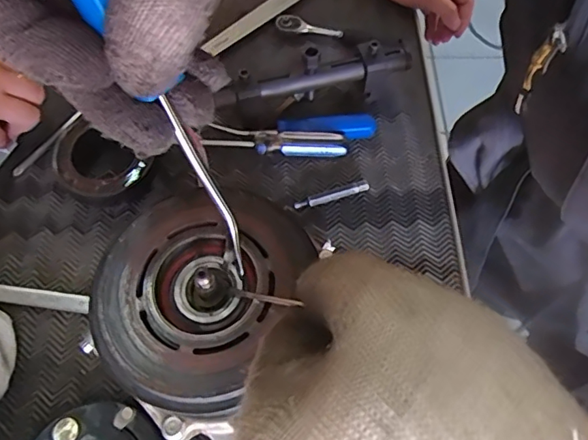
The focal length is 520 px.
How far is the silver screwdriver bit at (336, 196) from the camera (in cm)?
50.0
